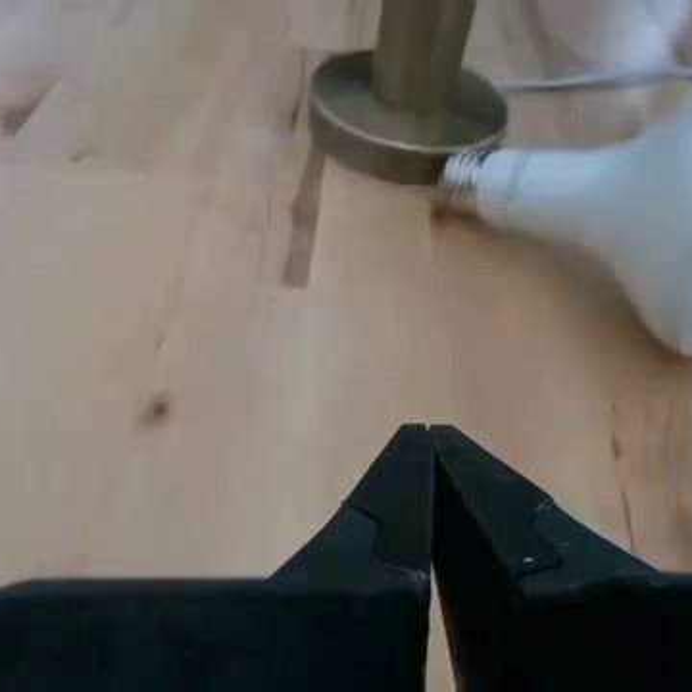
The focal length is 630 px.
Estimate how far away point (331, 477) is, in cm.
18.2
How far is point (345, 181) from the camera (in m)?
0.28
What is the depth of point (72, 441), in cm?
17.7
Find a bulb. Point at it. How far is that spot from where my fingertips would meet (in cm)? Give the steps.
Where the fingertips would meet: at (432, 461), depth ≈ 11.0 cm
Bulb: at (666, 202), depth ≈ 20.1 cm
Forward = object depth - fingertip depth = 20.1 - 11.0 = 9.1 cm
Right of the fingertips ≈ 8.5 cm
Down from the fingertips ≈ -6.8 cm
Distance = √(forward² + right² + down²) = √(9.1² + 8.5² + (-6.8)²) = 14.2 cm
